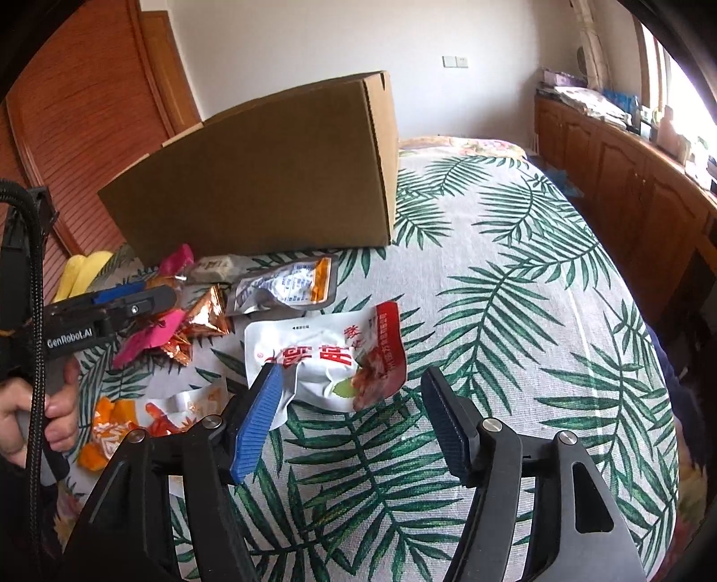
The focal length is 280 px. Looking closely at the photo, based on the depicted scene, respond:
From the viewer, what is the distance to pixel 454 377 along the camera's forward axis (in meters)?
0.13

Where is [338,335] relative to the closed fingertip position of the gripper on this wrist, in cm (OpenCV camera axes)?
(-0.8, -1.4, 2.6)

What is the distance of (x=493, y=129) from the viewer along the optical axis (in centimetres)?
151.7

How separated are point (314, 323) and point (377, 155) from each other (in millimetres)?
109

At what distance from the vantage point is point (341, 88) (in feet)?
0.39

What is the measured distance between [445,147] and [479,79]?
38.95 inches

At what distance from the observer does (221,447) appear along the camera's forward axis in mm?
66

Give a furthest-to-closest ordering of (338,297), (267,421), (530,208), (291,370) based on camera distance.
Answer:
(530,208)
(338,297)
(291,370)
(267,421)

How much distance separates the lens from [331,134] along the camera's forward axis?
0.14m

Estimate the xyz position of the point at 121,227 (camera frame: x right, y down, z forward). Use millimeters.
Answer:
(-262, -79, 227)

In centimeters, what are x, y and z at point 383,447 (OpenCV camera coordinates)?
(1.5, 6.8, 11.1)

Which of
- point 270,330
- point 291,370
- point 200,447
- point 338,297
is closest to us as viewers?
point 200,447

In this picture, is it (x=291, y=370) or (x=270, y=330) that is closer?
(x=291, y=370)

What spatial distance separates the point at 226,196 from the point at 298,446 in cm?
17.8

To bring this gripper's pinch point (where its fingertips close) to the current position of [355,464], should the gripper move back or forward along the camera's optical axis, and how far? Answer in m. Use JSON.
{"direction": "back", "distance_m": 0.022}

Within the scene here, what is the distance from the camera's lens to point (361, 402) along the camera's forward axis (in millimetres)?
119

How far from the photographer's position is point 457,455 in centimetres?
6.9

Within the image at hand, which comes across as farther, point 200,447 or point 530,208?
point 530,208

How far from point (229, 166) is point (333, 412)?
6.72 inches

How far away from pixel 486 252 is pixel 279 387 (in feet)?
0.54

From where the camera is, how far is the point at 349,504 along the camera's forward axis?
95mm

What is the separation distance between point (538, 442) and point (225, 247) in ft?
0.85

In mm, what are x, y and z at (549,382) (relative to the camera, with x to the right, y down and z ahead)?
(102, 44, 110)

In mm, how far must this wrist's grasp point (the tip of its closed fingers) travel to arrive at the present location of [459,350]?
57

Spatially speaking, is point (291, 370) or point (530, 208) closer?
point (291, 370)

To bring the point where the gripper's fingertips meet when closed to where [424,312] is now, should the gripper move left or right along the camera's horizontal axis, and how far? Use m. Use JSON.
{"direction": "right", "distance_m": 0.042}

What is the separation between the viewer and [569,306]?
13.5 centimetres
